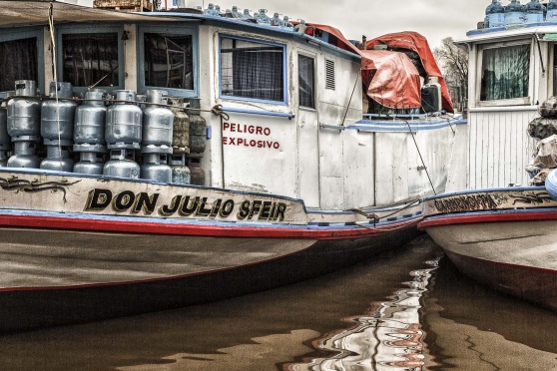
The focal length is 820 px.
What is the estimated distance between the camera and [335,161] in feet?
40.4

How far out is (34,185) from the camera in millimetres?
7857

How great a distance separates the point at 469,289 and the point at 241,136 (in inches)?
148

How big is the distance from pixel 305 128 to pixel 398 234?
353cm

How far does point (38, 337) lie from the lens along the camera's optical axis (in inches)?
330

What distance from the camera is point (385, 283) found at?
11875 millimetres

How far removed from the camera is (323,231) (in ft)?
35.8

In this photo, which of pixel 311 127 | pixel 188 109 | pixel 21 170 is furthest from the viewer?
pixel 311 127

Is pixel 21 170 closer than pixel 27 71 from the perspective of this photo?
Yes

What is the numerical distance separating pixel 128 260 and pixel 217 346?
1315 mm

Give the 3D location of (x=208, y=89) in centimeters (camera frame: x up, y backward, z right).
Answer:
(116, -995, -84)

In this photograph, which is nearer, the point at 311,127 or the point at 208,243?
the point at 208,243

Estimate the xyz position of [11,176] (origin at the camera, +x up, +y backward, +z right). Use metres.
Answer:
(0.09, -7.78, -2.45)

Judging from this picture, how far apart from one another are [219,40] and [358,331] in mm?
3870

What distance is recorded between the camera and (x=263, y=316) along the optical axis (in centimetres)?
948

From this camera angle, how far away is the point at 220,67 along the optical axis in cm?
1004

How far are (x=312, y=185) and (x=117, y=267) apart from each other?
12.6 feet

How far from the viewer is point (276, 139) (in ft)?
35.4

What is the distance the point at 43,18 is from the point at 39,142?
1.60 m

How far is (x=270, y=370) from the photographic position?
7.44 meters

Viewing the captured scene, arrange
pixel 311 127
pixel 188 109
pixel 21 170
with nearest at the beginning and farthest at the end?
pixel 21 170 → pixel 188 109 → pixel 311 127

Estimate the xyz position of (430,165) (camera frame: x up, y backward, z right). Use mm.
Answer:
(386, -15347, 2872)

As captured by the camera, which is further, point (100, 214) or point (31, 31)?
point (31, 31)
